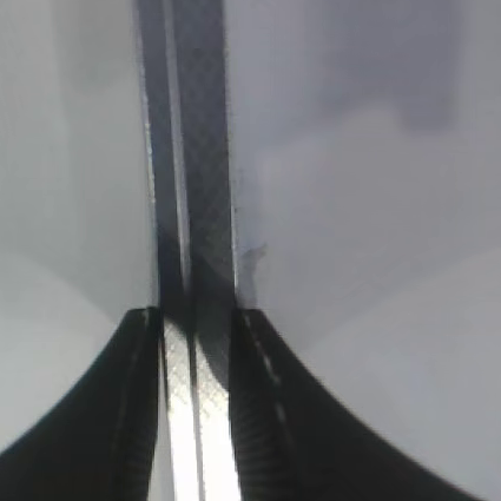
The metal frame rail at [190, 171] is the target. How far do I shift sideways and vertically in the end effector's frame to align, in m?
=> 0.001 m left; 0.034 m up
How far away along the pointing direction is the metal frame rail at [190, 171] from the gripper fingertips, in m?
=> 0.016 m
